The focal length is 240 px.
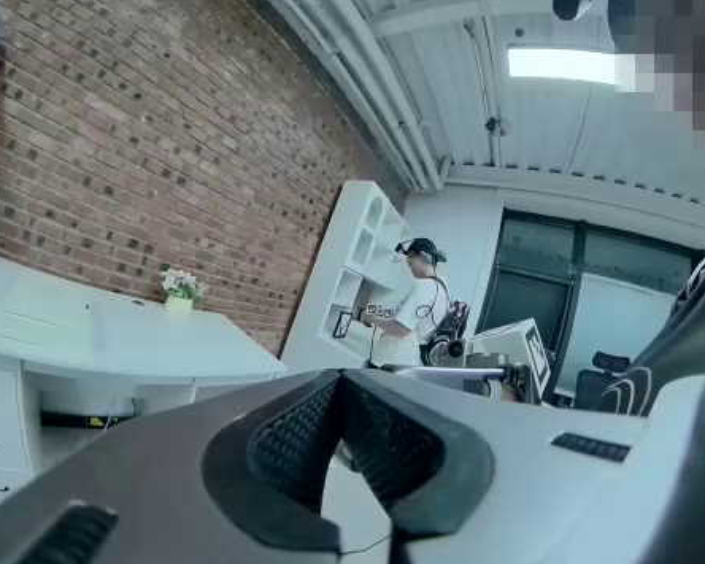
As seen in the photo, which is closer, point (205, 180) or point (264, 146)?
point (205, 180)

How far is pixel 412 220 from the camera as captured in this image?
112.18 inches

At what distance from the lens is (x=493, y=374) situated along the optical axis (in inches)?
7.07

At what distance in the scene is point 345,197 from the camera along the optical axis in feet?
5.774

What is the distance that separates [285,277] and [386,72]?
160.2cm

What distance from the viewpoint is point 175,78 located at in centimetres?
69.8

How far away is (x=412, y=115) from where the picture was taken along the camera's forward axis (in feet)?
5.317

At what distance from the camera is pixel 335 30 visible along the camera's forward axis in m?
0.990

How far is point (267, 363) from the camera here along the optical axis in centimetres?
93.4

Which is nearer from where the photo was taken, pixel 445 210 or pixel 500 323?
pixel 500 323

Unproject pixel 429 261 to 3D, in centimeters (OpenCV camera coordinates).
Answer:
(48.8, -12.5, 147.4)

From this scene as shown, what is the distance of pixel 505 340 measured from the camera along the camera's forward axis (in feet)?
0.677

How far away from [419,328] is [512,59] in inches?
66.80

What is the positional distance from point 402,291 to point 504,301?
1.169 meters

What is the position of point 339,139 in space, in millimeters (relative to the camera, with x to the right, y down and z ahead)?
(-103, -1131, 1685)

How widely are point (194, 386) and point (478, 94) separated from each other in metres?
2.650

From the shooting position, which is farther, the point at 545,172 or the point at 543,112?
the point at 545,172

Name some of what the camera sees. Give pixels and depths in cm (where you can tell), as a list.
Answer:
- person [419, 296]: 136.1 cm
- strip light [562, 62]
